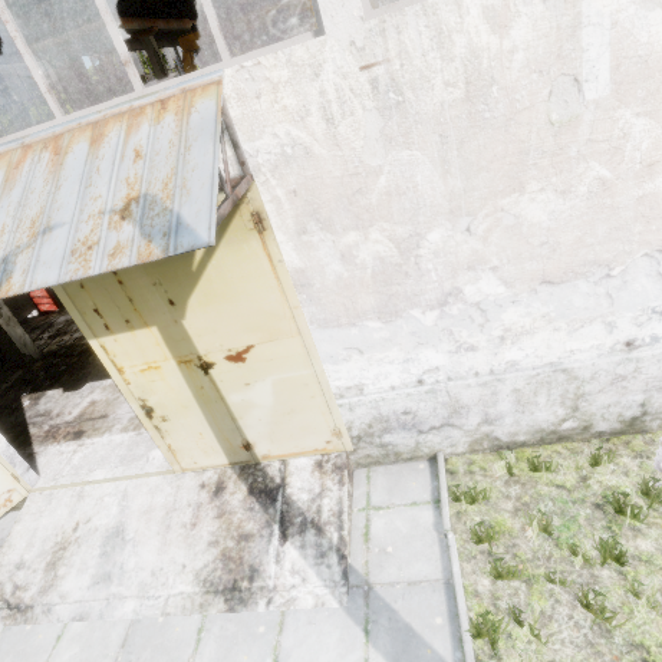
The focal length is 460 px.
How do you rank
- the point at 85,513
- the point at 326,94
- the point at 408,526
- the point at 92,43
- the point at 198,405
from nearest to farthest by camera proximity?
the point at 326,94, the point at 408,526, the point at 198,405, the point at 85,513, the point at 92,43

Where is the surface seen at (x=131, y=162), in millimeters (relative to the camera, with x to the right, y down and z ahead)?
(-1693, -1428, 3828)

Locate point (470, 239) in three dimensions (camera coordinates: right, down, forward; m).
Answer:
(1.44, -0.96, 4.75)

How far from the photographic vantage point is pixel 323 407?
6210mm

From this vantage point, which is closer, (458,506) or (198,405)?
(458,506)

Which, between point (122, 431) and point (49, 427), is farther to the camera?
point (49, 427)

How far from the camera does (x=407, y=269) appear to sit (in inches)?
197

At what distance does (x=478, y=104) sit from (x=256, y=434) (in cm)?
495

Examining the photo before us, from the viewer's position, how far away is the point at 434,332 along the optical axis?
542 cm

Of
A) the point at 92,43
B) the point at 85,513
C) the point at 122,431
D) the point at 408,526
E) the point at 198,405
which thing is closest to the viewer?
the point at 408,526

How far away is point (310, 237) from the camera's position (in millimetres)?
4870

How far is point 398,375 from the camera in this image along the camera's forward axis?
5.83 m

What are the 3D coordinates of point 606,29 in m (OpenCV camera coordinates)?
(2.24, -2.45, 3.66)

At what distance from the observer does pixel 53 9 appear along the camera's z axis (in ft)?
64.5

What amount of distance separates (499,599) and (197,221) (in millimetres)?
4807

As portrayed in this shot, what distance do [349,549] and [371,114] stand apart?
5.00m

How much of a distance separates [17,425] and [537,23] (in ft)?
37.1

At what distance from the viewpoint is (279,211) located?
4733mm

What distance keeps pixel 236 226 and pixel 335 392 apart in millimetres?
2516

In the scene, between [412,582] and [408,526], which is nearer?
[412,582]

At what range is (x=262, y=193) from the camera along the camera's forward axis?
4.64 m

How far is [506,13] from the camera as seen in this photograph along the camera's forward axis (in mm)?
3648

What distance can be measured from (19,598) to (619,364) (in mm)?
8559
